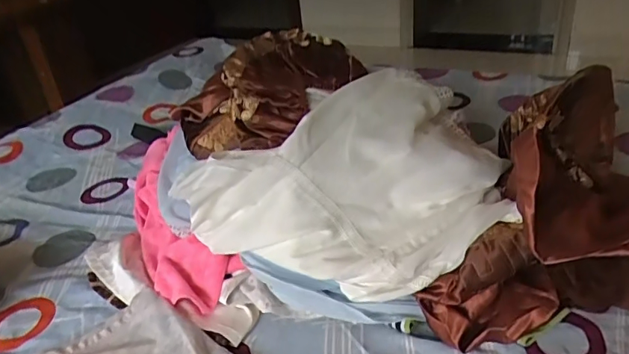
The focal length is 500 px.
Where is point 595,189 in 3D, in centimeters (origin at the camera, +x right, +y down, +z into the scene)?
(39.5, 1.7, 70.0)

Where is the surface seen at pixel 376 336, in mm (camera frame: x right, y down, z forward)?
(76, 193, 603)

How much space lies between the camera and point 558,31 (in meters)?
2.57

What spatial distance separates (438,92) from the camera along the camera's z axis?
2.436 feet

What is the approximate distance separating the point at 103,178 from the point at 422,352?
70.4cm

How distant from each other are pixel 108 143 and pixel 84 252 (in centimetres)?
36.9

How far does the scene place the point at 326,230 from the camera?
617mm

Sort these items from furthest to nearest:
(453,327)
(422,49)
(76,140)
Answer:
(422,49), (76,140), (453,327)

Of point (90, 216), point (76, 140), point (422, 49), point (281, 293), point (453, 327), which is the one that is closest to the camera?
point (453, 327)

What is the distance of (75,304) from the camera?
698 millimetres

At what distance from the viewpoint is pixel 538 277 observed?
57.5cm

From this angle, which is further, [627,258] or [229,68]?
[229,68]

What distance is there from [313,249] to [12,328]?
0.42 meters

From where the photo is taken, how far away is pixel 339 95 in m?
0.69

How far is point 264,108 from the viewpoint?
675 mm

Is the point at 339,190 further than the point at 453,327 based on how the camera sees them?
Yes

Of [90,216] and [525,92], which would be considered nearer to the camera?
[90,216]

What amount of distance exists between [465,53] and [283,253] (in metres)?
1.87

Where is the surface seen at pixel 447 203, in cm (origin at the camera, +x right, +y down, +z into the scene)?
(17.5, 3.5, 65.8)

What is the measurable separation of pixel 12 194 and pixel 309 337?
0.68 metres

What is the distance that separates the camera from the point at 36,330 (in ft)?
2.18

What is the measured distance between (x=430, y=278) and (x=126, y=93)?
3.012ft

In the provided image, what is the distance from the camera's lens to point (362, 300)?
0.61 metres
